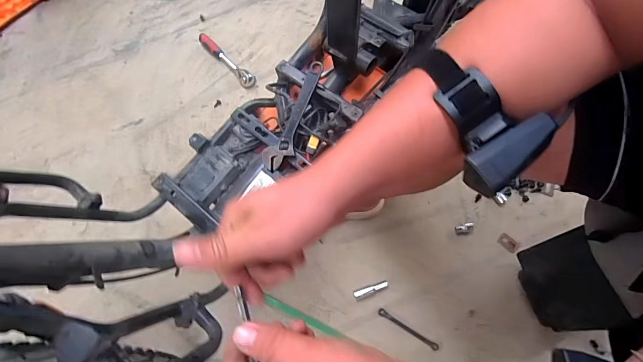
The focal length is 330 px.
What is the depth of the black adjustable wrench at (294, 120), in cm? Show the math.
Edges: (321, 67), (265, 168)
Physical size across the view ≈ 19.7 cm
Size in pixels = sqrt((321 - 265)^2 + (168 - 67)^2) = 115 px
Depth = focal length * physical size / size in pixels = 330 * 19.7 / 115 = 56.5 cm
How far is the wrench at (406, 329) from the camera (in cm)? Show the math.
Edges: (378, 309), (439, 349)
Physical size across the view ≈ 15.9 cm
Size in pixels = sqrt((439 - 378)^2 + (349 - 309)^2) = 73 px
Depth = focal length * physical size / size in pixels = 330 * 15.9 / 73 = 71.9 cm
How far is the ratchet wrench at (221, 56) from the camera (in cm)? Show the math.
Edges: (198, 37), (254, 85)
Physical size across the view ≈ 22.0 cm
Size in pixels = sqrt((254 - 198)^2 + (85 - 37)^2) = 74 px
Depth = focal length * physical size / size in pixels = 330 * 22.0 / 74 = 98.1 cm
